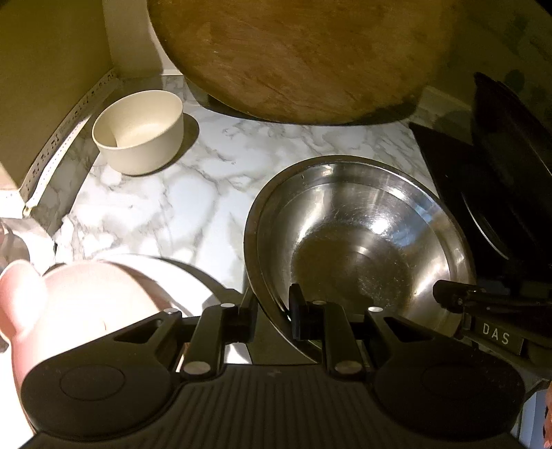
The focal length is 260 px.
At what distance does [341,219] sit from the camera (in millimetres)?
219

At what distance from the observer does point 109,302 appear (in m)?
0.162

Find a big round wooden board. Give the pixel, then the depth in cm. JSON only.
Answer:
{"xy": [300, 59], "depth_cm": 25.1}

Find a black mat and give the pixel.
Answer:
(500,193)

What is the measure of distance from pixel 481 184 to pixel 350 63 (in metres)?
0.266

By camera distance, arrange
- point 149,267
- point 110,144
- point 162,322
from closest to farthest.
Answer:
point 162,322 → point 149,267 → point 110,144

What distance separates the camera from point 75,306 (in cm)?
15.5

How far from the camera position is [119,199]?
25.1 cm

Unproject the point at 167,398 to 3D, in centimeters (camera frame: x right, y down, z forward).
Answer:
(-2.4, 3.9, 4.6)

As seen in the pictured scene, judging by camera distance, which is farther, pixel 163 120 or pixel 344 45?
pixel 163 120

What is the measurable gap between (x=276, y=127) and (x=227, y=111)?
0.255 ft

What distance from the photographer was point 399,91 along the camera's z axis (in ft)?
0.978

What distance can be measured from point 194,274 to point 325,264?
0.381 feet

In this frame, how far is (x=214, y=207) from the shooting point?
26.2 cm

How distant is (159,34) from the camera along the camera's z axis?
0.194 meters

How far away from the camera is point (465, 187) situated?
0.333 meters

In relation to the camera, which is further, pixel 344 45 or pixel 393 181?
pixel 344 45

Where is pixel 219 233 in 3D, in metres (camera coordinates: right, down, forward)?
(-0.053, 0.003, 0.248)

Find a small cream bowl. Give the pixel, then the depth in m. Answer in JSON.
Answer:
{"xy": [138, 131], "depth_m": 0.292}

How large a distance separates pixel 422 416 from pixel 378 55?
1.124ft

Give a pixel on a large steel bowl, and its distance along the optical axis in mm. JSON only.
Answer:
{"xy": [362, 235], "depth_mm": 217}
